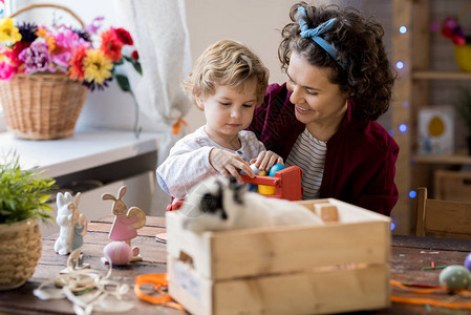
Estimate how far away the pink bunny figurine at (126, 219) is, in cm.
141.1
